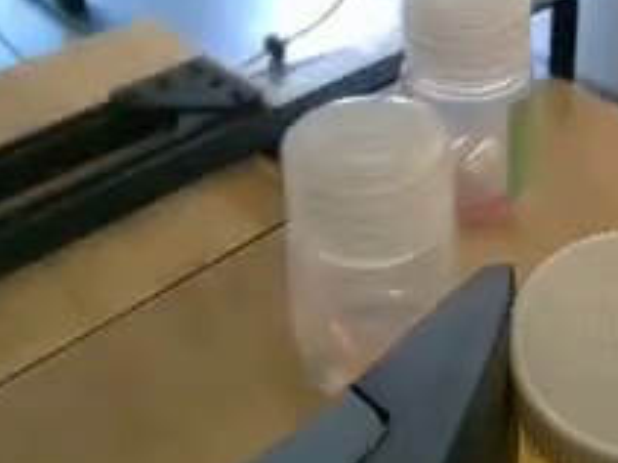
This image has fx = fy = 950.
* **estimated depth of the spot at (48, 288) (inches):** 18.8
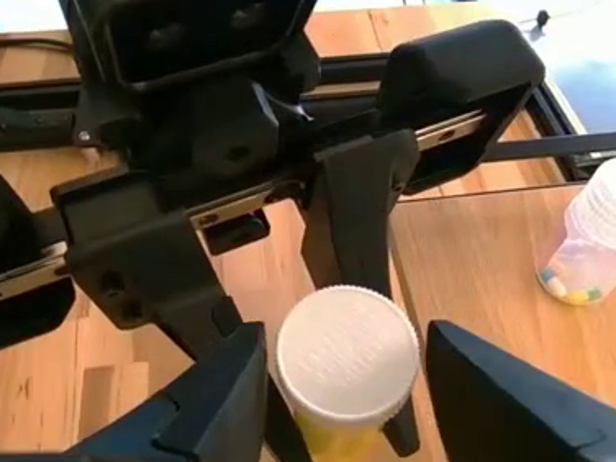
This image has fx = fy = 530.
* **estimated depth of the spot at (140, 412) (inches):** 2.6
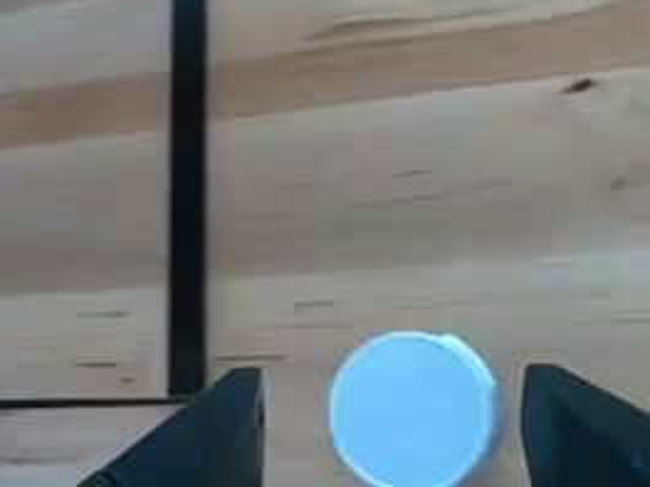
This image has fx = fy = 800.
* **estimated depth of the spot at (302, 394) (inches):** 7.8
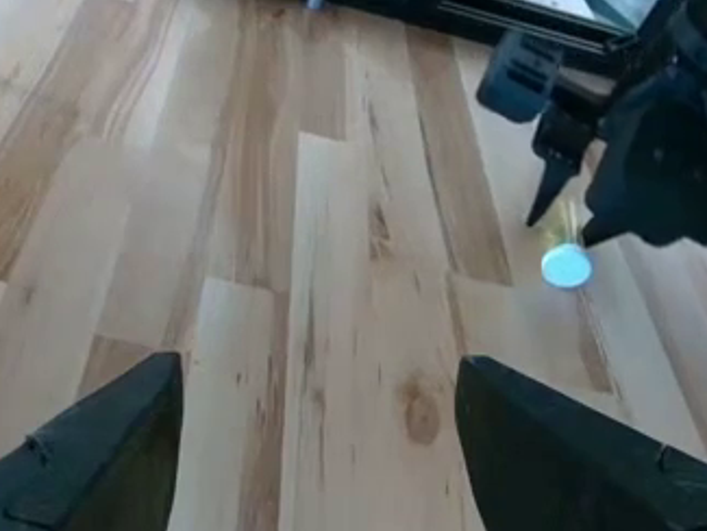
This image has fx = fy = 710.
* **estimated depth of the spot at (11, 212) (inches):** 13.1
